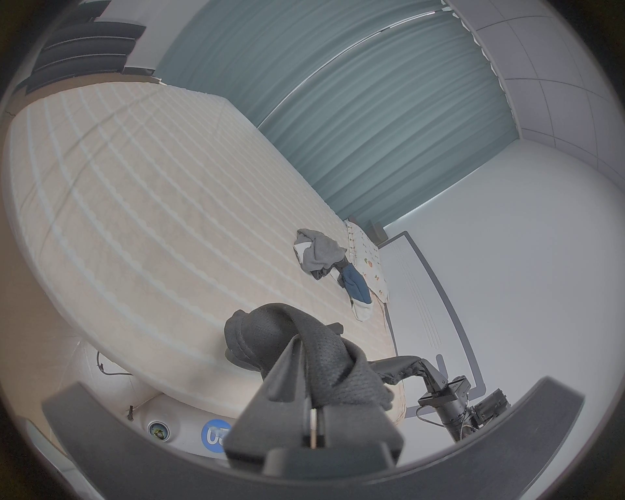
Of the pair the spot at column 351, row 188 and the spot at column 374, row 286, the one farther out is the spot at column 351, row 188.
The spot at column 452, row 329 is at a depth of 736 millimeters.
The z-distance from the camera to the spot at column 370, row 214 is 1855 millimeters.
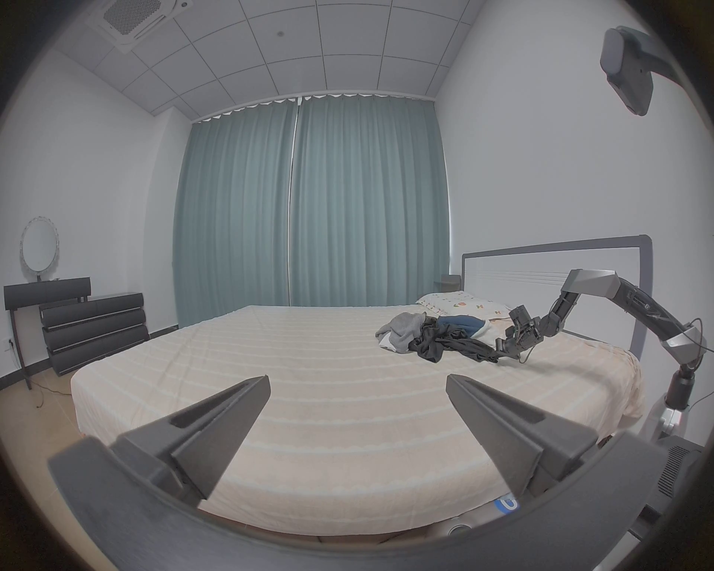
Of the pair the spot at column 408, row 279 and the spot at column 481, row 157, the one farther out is the spot at column 408, row 279.
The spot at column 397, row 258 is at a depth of 1927 millimeters.
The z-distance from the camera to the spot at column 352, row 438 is 305 millimeters.
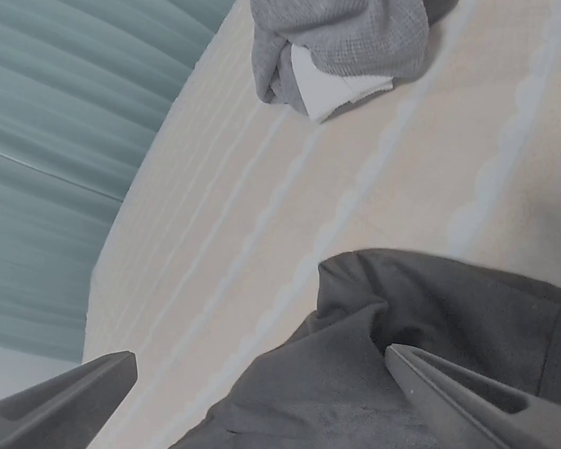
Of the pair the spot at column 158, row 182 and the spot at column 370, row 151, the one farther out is the spot at column 158, row 182.
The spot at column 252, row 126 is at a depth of 345 millimeters.
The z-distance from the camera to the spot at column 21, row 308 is 1324 millimeters.
